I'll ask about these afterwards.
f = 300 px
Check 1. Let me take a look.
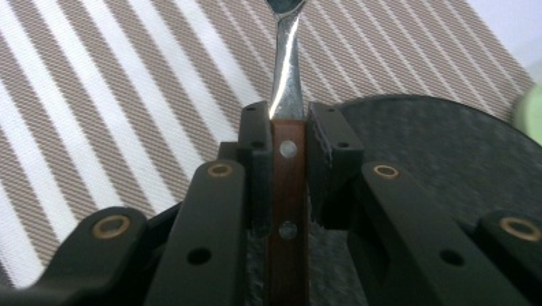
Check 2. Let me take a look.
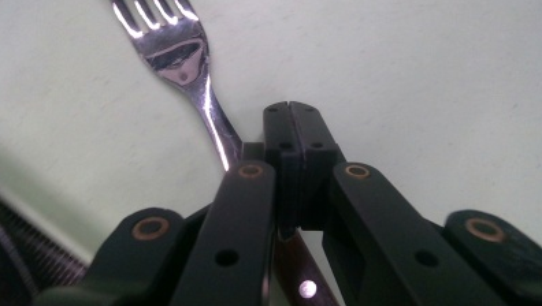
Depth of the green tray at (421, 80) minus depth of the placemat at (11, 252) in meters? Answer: 0.035m
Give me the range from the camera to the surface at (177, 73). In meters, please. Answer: 0.104m
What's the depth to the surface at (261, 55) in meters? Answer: 0.110m
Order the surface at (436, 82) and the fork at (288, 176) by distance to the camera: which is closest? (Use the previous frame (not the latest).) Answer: The fork at (288, 176)
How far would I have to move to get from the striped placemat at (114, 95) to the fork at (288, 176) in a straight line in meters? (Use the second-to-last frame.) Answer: 0.109m
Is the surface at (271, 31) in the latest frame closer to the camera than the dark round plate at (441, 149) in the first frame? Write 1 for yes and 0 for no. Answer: 1
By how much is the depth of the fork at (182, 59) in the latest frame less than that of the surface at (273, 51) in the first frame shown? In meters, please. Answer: 0.064m
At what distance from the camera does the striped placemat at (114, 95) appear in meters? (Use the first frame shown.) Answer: 0.153m
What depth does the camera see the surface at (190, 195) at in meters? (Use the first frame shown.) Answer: 0.069m
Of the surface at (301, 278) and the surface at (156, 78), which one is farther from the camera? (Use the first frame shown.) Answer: The surface at (156, 78)
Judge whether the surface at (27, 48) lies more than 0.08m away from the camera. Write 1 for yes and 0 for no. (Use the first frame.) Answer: 1
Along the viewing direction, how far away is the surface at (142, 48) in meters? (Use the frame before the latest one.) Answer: 0.160m
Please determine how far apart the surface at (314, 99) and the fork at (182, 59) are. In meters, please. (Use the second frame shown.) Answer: 0.050m
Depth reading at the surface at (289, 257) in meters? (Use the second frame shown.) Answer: 0.095m
